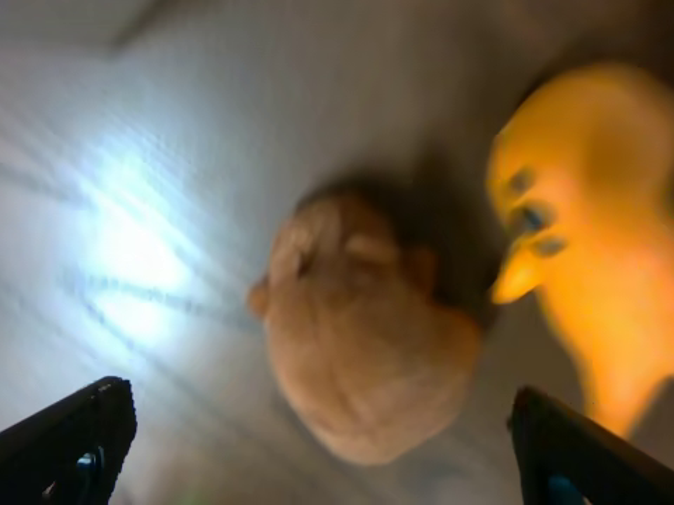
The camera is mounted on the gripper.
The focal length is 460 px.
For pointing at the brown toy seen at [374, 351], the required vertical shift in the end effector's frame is down.
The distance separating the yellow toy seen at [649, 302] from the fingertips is 0.157 metres.
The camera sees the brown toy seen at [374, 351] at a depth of 0.181 metres.
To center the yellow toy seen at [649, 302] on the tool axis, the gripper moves 0.131 metres to the right and 0.022 metres down.
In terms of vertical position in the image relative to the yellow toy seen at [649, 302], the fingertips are further down.
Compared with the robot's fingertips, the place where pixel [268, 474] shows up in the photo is lower.
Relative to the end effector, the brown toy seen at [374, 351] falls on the right.
